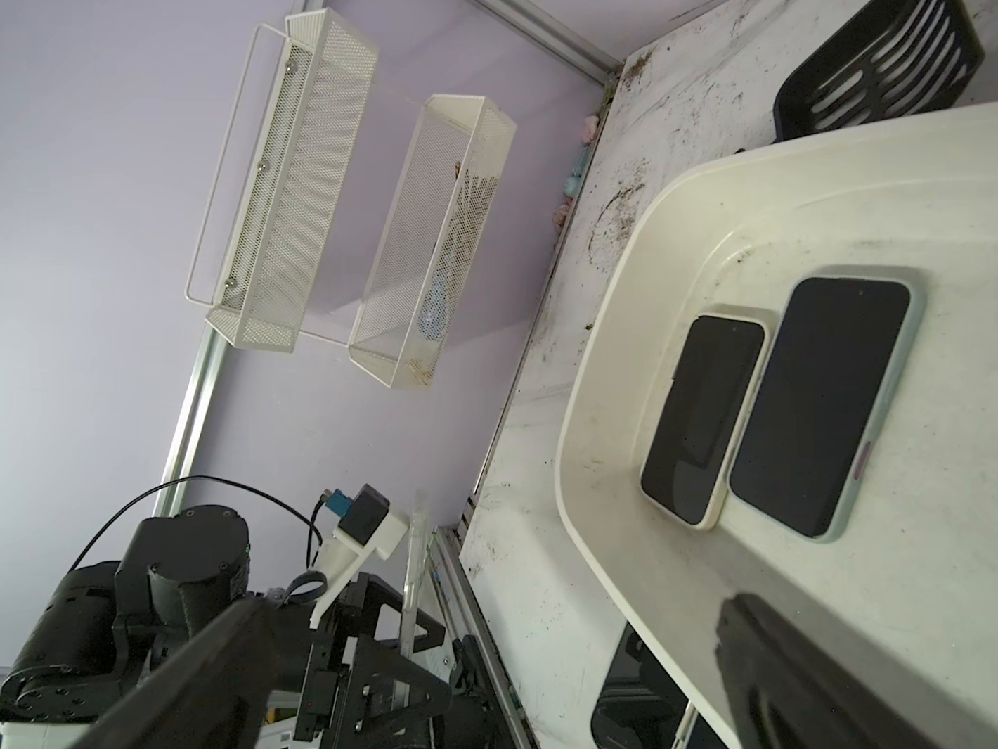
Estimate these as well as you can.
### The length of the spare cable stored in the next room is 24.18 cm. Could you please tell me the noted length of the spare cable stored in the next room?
The spare cable is noted as 24.18 cm long.

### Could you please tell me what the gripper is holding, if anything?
The gripper does not appear to be holding anything.

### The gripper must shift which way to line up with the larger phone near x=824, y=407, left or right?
Right.

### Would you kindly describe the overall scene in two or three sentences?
Two phones with dark screens lie side by side in a white tub on a pale, marked work surface. A black robotic arm is visible at the lower left, and a pale purple wall rises behind it. A black slotted object sits beyond the tub at the upper right.

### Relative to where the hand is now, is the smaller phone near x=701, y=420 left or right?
Right.

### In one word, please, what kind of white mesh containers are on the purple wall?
Baskets

